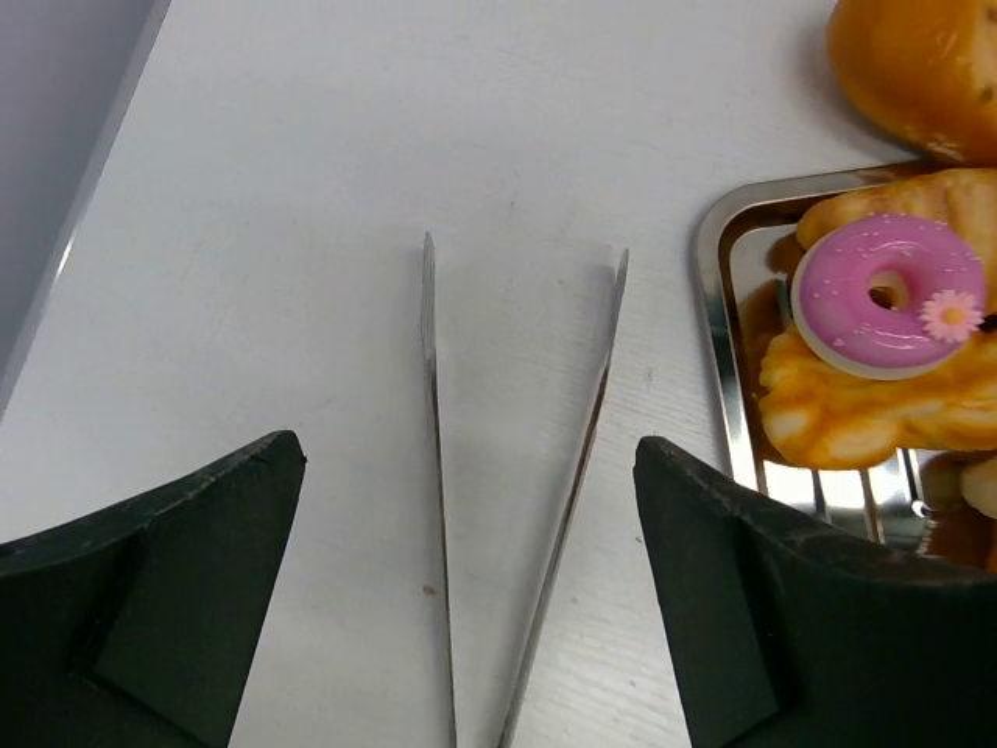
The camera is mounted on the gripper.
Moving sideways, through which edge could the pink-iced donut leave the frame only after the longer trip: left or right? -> left
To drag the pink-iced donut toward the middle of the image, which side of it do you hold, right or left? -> left
